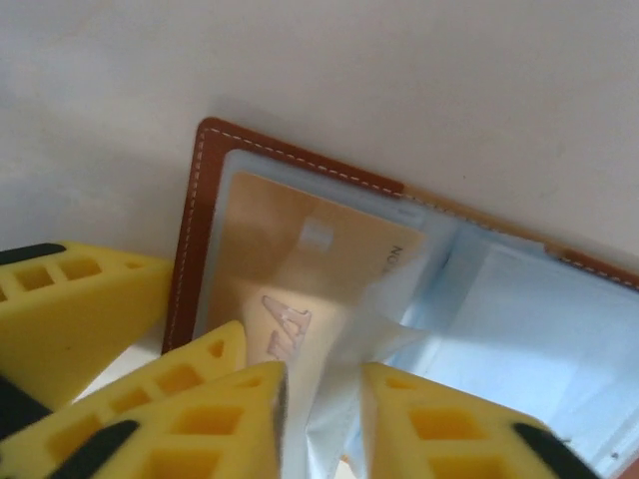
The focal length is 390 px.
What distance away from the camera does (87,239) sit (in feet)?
0.46

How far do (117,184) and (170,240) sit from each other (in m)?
0.03

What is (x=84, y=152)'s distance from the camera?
5.05 inches

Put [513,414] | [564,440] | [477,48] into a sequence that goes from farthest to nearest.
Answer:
[564,440], [477,48], [513,414]

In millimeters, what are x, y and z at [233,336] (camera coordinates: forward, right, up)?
(114, -25, -28)

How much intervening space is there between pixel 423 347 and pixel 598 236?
0.173 feet

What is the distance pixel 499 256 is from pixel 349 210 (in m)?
0.04

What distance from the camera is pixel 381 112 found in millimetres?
101

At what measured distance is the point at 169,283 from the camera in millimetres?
134

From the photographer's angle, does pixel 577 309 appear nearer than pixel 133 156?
Yes

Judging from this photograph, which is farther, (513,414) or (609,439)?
(609,439)

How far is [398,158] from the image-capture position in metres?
0.10

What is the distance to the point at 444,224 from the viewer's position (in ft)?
0.34

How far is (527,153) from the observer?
0.10m

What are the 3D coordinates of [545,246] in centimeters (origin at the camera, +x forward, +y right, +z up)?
(10.2, 6.0, -0.2)

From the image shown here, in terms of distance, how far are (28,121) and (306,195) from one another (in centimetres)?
10.1

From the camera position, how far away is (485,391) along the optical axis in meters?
0.11
